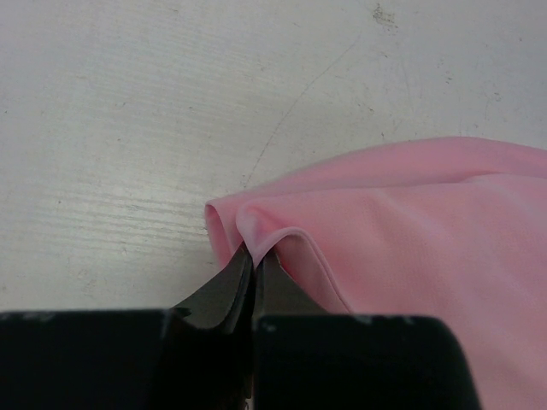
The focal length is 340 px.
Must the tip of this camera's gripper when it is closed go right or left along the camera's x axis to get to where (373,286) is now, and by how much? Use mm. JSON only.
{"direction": "right", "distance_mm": 57}

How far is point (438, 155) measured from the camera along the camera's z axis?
0.20m

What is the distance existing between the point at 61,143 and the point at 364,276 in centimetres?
16.6

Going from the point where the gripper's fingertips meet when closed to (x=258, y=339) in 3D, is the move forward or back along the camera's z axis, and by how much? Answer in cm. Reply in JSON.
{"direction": "back", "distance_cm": 11.8}

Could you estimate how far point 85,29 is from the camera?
17.7 cm

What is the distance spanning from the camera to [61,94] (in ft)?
0.56

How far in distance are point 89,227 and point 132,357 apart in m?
0.15

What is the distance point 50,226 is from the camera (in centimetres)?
16.0

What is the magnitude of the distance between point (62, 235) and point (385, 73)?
0.673 feet

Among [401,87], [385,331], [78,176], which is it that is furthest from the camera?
[401,87]

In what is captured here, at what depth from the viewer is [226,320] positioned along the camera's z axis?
67mm

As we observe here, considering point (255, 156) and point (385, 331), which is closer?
point (385, 331)

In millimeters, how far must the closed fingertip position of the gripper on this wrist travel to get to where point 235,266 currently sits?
40

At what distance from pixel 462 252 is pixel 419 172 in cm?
5.0

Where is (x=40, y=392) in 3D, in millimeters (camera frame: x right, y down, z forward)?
(-20, 16, 29)

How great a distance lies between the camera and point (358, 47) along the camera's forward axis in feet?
0.69

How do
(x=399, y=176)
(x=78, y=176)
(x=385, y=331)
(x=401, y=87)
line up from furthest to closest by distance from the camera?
1. (x=401, y=87)
2. (x=399, y=176)
3. (x=78, y=176)
4. (x=385, y=331)

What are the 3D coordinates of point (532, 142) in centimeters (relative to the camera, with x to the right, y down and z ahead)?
(17.8, -4.5, 22.6)

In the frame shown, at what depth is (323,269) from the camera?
16.2 centimetres

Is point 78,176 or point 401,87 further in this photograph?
point 401,87

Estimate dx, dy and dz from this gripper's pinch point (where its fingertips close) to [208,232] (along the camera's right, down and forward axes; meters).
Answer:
(-0.028, -0.005, 0.024)

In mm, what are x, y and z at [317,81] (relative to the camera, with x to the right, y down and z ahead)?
(27, -76, 200)

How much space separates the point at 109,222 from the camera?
6.53 inches

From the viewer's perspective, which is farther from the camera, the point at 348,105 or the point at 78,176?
the point at 348,105

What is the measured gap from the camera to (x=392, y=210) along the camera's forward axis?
175 mm

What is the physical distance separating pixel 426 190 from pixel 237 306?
0.14 m

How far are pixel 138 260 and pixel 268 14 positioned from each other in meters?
0.16
